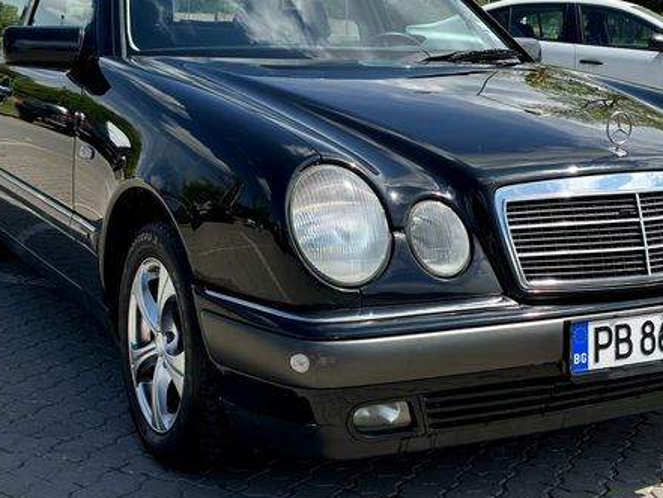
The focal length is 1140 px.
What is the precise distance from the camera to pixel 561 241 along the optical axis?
2.86 m

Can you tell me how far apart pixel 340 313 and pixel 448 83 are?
1226mm

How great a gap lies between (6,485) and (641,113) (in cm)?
218

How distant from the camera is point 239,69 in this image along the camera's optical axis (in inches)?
141

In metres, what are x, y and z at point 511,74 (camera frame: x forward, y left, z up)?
(3.96, -0.64, 0.62)

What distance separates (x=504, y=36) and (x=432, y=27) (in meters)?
0.37

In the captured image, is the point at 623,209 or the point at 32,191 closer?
the point at 623,209

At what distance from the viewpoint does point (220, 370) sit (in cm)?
292

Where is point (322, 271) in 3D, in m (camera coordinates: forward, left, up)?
(2.69, 0.02, -0.05)

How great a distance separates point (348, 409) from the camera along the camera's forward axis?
272 cm

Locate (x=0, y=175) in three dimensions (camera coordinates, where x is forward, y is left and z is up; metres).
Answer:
(4.89, 1.38, 0.31)

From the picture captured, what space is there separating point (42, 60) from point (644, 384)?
220cm

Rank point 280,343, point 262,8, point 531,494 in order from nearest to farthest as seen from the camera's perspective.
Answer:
point 280,343 < point 531,494 < point 262,8

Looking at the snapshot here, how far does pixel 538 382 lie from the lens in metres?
2.81

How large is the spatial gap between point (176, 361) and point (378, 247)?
807mm

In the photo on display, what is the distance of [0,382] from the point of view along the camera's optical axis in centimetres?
417

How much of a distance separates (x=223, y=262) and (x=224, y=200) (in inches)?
6.1

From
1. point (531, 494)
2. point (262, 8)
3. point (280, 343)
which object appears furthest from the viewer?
point (262, 8)

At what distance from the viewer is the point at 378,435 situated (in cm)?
277

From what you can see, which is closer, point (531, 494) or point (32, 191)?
point (531, 494)

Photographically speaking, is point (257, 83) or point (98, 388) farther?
point (98, 388)

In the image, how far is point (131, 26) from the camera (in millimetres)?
3922

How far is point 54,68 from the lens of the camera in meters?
4.01
